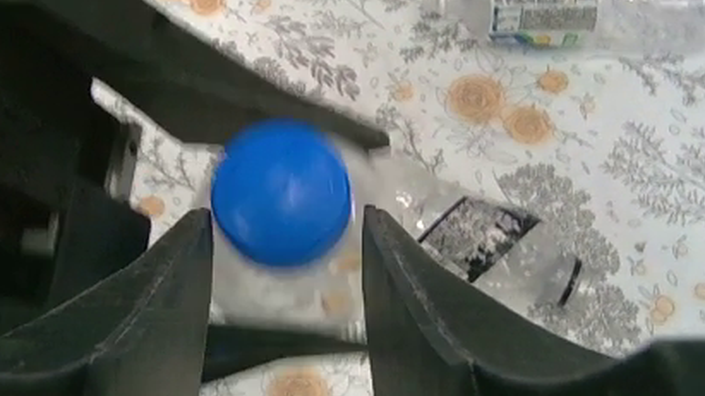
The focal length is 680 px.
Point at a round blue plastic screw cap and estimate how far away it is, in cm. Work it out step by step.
Pixel: (280, 196)
Edge pixels: (230, 143), (333, 246)
Size in the image = √((333 - 230)² + (246 - 143)²) = 146 px
Real size ≈ 3.1 cm
Distance = focal length · real size / size in the image = 680 · 3.1 / 146 = 14.4 cm
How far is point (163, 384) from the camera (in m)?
0.097
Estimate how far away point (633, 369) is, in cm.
3.8
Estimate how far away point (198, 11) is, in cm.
57.1
